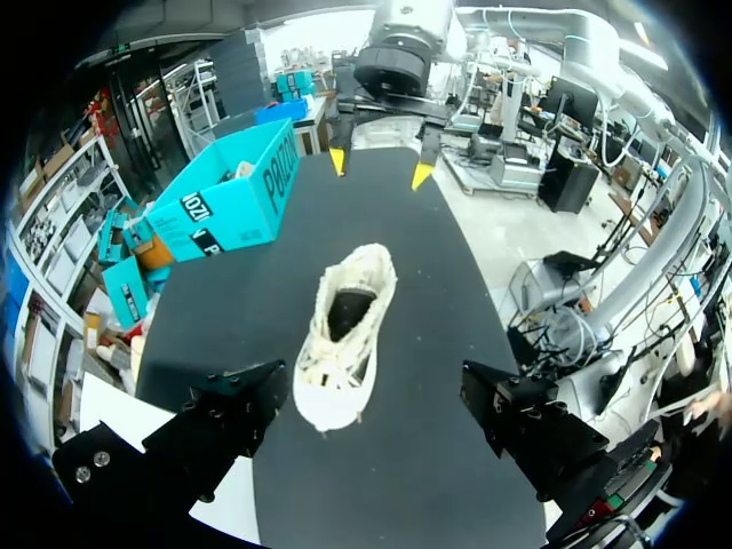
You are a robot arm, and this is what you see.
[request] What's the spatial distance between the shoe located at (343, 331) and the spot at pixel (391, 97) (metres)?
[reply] Roughly 0.278 m
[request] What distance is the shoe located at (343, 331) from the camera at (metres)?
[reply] Roughly 0.274 m
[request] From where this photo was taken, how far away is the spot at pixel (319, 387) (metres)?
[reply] Roughly 0.237 m
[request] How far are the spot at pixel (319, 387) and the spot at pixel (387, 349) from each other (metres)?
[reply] Roughly 0.116 m
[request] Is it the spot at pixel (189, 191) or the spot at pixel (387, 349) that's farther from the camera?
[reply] The spot at pixel (189, 191)
